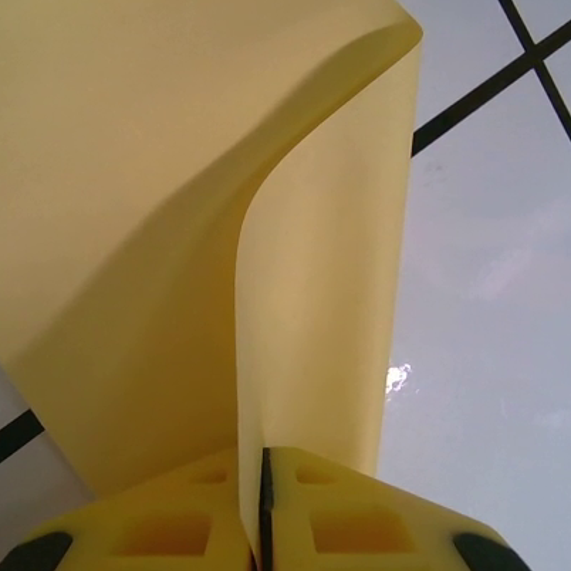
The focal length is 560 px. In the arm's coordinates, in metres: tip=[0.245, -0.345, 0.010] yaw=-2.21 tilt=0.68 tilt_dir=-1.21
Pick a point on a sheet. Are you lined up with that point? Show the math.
Sheet: pixel (129, 137)
Going straight down, the gripper lands at: (255, 467)
Error right in the picture ≈ -0.023 m
Error up in the picture ≈ 0.055 m
Picture right, in the arm's axes = (cos(yaw), sin(yaw)) = (cos(-2.21), sin(-2.21)) = (-0.597, -0.803)
Picture up, in the arm's axes = (-sin(yaw), cos(yaw)) = (0.803, -0.597)
Move = error right · picture right + error up · picture up = -0.023 · (-0.597, -0.803) + 0.055 · (0.803, -0.597) = (0.058, -0.014) m
Target = tip + move = (0.245, -0.345) + (0.058, -0.014) = (0.303, -0.359) m
Distance to move = √(0.058² + (-0.014)²) = 0.060 m
Lined up (within 0.02 m)? 0.060 ≥ 0.02, so no
